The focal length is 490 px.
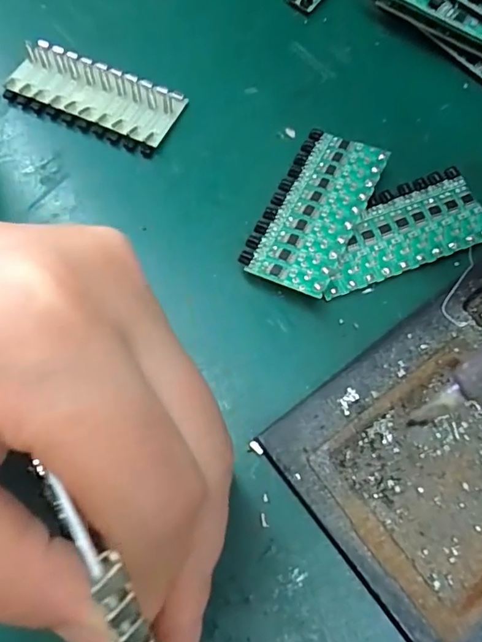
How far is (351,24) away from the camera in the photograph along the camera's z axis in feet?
0.842

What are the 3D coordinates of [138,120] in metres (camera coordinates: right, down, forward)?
(-0.046, -0.091, 0.222)

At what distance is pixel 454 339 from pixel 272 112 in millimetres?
135

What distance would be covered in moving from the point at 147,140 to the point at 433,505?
188 mm

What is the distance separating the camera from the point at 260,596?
163mm

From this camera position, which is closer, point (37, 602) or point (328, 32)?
point (37, 602)

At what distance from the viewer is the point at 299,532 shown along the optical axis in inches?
6.69

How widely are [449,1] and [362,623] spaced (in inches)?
10.54

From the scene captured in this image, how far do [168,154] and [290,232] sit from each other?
72 mm

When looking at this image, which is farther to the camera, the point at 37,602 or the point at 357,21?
the point at 357,21

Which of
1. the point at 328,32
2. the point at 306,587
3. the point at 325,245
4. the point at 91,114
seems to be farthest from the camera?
the point at 328,32

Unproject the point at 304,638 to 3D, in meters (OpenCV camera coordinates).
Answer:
(0.021, 0.103, 0.159)

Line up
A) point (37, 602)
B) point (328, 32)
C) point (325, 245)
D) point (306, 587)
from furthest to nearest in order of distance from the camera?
1. point (328, 32)
2. point (325, 245)
3. point (306, 587)
4. point (37, 602)

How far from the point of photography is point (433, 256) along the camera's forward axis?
20.5 centimetres

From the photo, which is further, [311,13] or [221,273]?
[311,13]

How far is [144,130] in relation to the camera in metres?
0.220

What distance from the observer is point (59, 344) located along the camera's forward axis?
0.260 ft

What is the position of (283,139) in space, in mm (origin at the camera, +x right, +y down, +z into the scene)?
(20, -85, 228)

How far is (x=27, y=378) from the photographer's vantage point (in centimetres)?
7.8

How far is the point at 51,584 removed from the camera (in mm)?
95

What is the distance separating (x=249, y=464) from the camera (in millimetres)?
177

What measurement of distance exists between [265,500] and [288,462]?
0.058 feet

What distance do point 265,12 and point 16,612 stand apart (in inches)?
10.93
